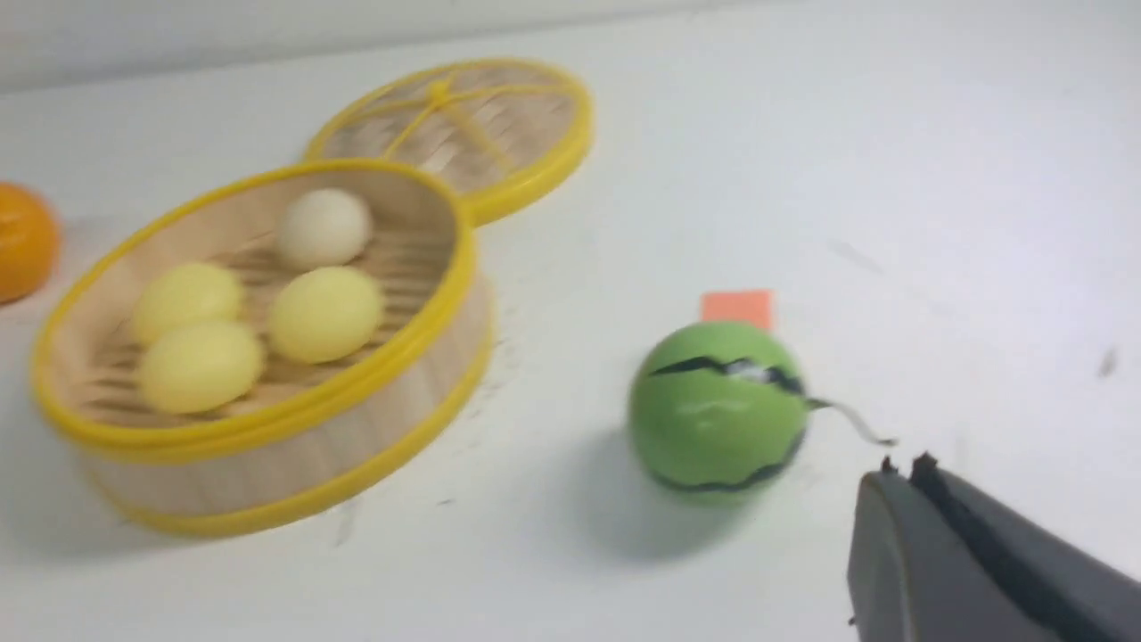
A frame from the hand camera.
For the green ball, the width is 6.9 cm.
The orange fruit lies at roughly 53.1 cm from the camera.
